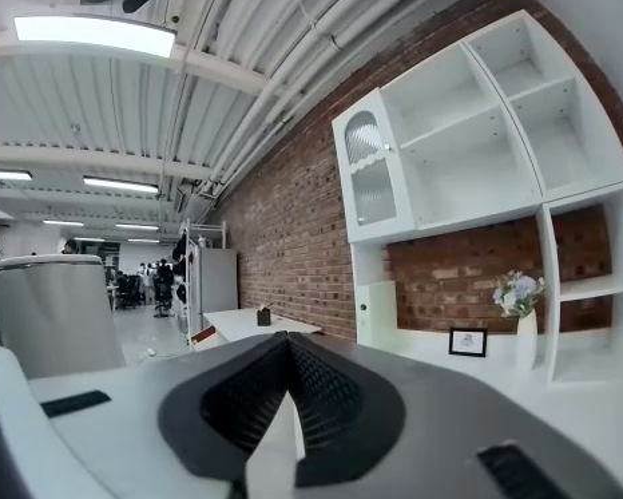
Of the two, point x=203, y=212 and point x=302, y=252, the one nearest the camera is point x=302, y=252.
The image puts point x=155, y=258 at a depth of 441 centimetres.
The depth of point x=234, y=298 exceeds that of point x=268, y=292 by 51 centimetres.
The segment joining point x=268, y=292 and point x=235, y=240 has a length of 125 centimetres.
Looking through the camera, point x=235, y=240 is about 299 centimetres away.
